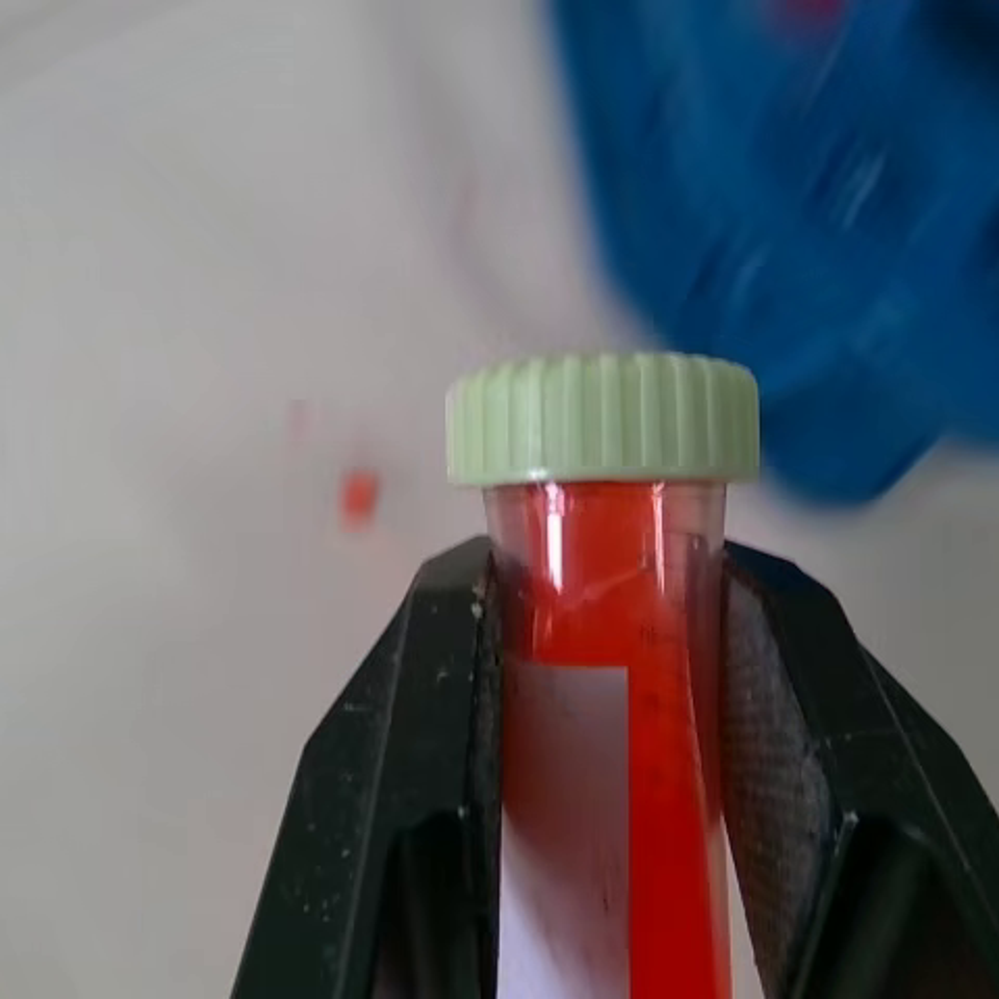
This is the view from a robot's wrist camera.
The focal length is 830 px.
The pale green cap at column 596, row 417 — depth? Around 8 centimetres.
